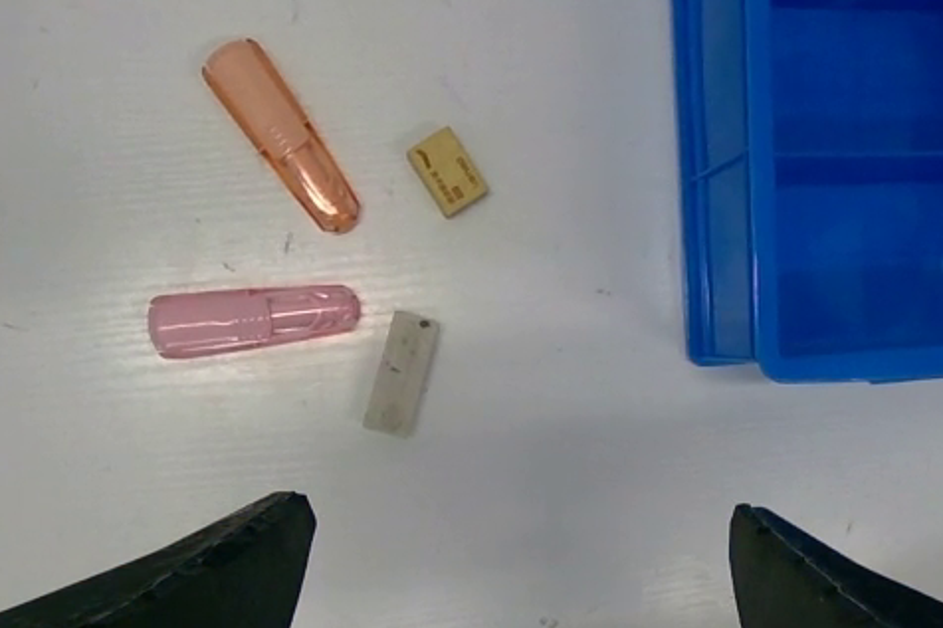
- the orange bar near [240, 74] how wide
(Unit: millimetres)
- About 24 millimetres.
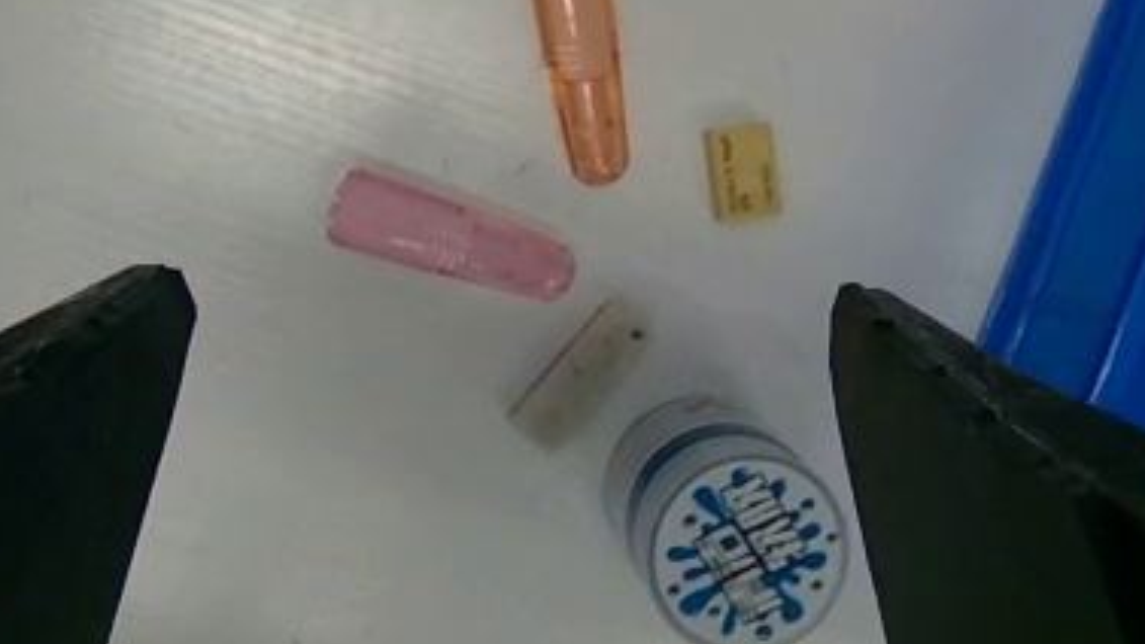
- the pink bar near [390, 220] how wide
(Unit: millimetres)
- About 25 millimetres.
